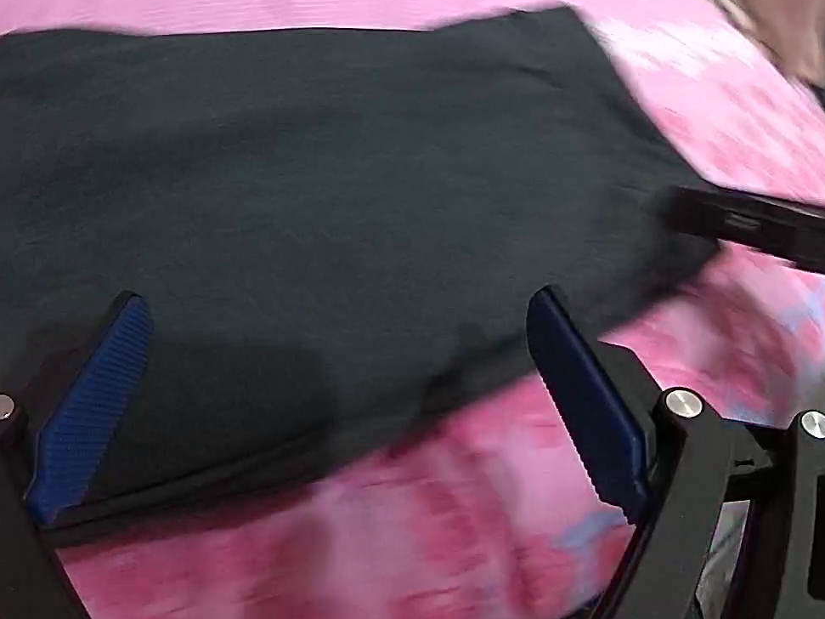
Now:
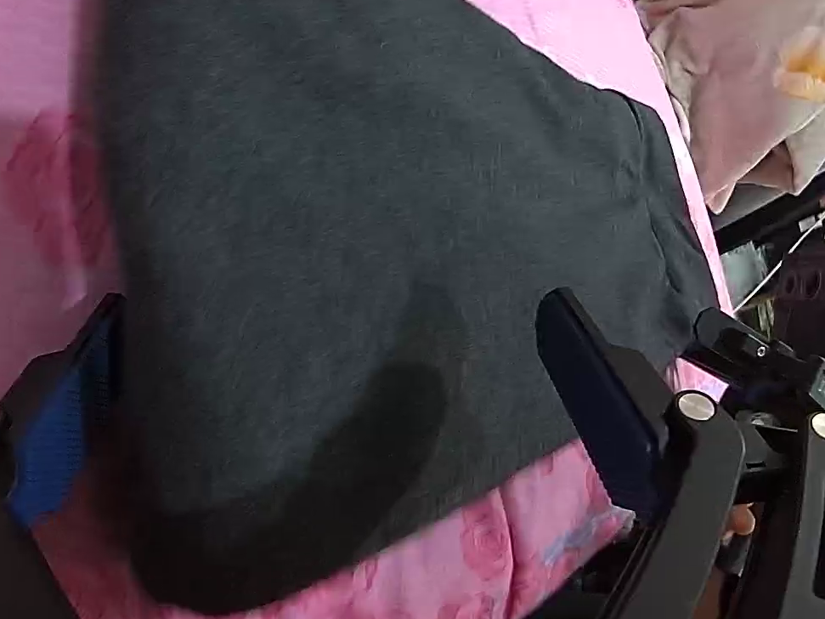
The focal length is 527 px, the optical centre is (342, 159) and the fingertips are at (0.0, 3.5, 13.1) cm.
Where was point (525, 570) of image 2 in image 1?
[529, 555]
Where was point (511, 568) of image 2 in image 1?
[507, 553]
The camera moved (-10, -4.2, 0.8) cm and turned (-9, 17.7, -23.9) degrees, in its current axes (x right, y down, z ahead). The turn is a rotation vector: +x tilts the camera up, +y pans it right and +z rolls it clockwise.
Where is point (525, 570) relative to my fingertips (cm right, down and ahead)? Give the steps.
Same point in image 1: (529, 555)
Lens distortion: too large to triangulate
Depth by eye: about 14.0 cm
Right of the camera: about 6.7 cm
Down from the camera: about 15.0 cm
From the fingertips = (right, down, depth) - fingertips = (6.7, 15.0, 14.0) - (0.0, 3.5, 13.1) = (6.7, 11.5, 0.9) cm
Between the fingers? no
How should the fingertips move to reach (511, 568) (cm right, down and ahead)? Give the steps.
Same point in image 1: (507, 553)
Lens distortion: too large to triangulate
Depth by eye: about 13.7 cm
Right of the camera: about 6.0 cm
Down from the camera: about 14.4 cm
From the fingertips = (right, down, depth) - fingertips = (6.0, 14.4, 13.7) - (0.0, 3.5, 13.1) = (6.0, 10.9, 0.6) cm
Between the fingers? no
